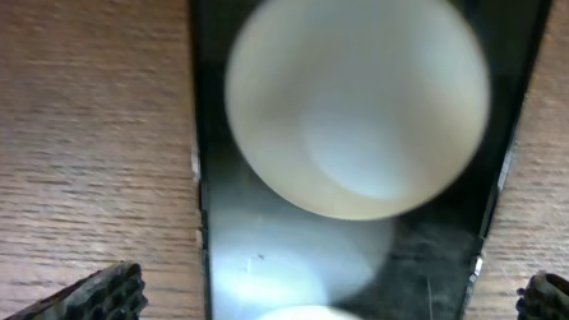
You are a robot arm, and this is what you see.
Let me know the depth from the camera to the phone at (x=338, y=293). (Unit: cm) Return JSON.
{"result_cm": 11.7}

